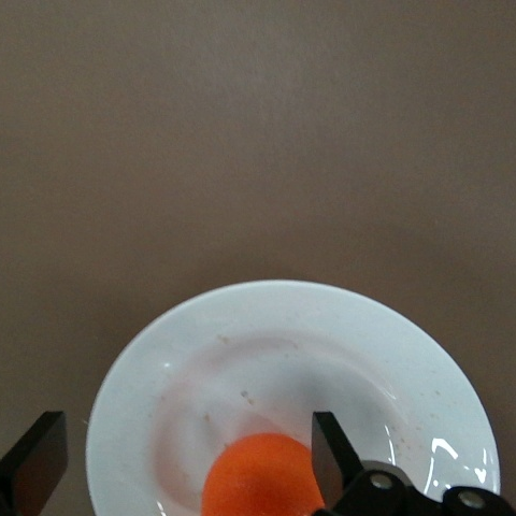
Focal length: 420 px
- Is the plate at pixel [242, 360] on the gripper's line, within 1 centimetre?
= no
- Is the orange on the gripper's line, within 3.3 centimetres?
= no
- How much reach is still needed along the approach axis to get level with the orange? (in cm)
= 4.1
